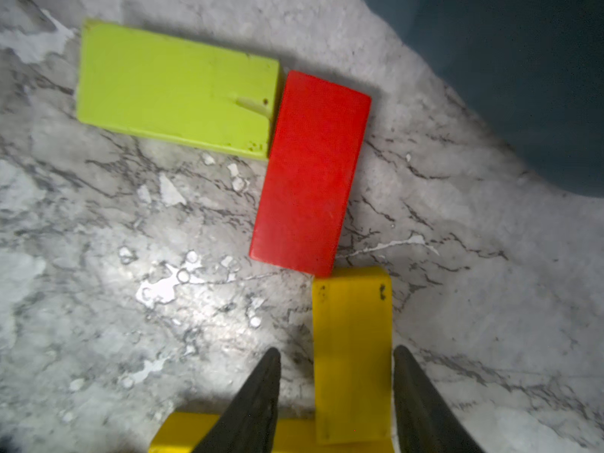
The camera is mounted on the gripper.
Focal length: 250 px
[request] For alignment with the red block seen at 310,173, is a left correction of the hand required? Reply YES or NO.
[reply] YES.
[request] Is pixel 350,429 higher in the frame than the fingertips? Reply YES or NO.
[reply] NO.
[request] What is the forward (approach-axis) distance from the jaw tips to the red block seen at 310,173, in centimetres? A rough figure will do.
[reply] 2 cm more.
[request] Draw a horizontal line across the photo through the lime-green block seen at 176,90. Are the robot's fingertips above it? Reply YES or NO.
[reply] NO.
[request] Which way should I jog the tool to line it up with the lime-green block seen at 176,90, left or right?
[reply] Left for the lime-green block seen at 176,90.
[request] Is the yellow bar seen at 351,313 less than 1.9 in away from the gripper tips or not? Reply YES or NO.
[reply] YES.
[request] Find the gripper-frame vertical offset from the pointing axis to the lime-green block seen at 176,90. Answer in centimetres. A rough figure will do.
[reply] It's 9 cm up.
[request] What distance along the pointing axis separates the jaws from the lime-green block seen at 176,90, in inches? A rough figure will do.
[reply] I'd say 1 in.
